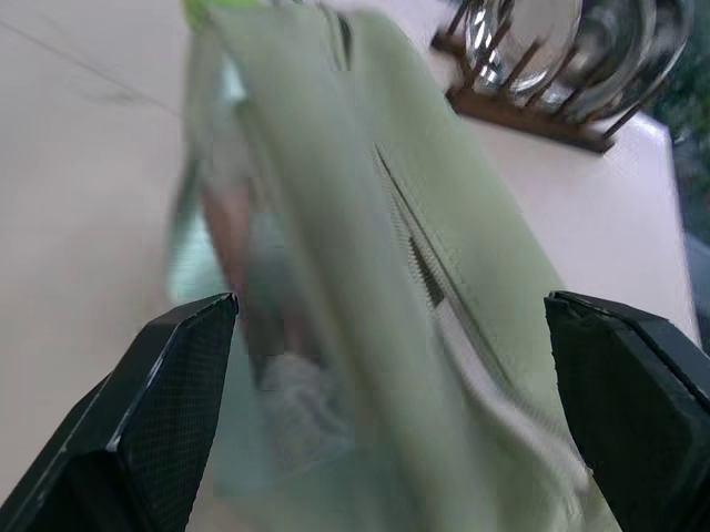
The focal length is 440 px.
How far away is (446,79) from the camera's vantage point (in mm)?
468

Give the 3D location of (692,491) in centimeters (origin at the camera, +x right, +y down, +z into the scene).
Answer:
(4.7, 3.1, 5.9)

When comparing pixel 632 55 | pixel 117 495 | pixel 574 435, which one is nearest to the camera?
pixel 117 495

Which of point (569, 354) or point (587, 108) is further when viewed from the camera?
point (587, 108)

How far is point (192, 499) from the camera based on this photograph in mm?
74

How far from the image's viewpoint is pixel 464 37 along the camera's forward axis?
1.525 ft

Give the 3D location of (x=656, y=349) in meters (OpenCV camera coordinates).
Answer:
(0.049, 0.014, 0.069)

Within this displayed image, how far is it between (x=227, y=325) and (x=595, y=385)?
0.077 meters

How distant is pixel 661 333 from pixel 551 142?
0.479 m

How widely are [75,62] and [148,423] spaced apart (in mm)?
351

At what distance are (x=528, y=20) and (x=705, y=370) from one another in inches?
17.04

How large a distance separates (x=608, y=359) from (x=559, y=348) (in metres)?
0.018

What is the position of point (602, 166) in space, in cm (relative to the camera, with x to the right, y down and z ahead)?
(29.6, -11.3, 50.5)

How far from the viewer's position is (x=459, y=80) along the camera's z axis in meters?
0.455

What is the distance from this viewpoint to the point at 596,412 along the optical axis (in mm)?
80

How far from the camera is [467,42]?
46.2cm

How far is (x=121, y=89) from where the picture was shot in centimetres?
31.5

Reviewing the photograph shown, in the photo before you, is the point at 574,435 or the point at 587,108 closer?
the point at 574,435

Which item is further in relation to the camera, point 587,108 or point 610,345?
point 587,108

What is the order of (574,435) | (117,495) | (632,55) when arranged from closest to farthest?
(117,495), (574,435), (632,55)

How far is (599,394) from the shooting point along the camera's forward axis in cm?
7.9

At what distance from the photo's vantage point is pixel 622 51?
1.358ft
